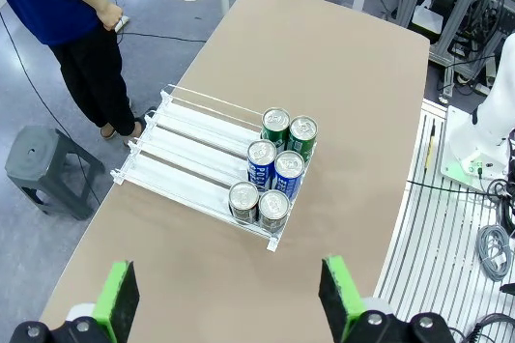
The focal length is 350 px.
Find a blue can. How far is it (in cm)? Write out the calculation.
Pixel: (261, 152)
Edge pixels: (248, 165), (273, 165)
Apparent size = 273 - 248 = 25 px
True size ≈ 4.3 cm
Depth = focal length · true size / apparent size = 350 · 4.3 / 25 = 60.2 cm
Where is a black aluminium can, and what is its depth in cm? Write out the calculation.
Pixel: (243, 192)
Edge pixels: (229, 202), (257, 202)
Apparent size = 257 - 229 = 28 px
True size ≈ 4.7 cm
Depth = focal length · true size / apparent size = 350 · 4.7 / 28 = 58.8 cm
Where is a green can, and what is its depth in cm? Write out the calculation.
Pixel: (303, 129)
Edge pixels: (289, 136), (315, 140)
Apparent size = √((315 - 289)² + (140 - 136)²) = 26 px
True size ≈ 4.8 cm
Depth = focal length · true size / apparent size = 350 · 4.8 / 26 = 64.6 cm
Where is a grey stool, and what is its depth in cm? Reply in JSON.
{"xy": [36, 161], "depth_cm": 133.1}
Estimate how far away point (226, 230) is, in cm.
68.7
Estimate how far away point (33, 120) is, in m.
1.947
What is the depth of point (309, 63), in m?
0.858
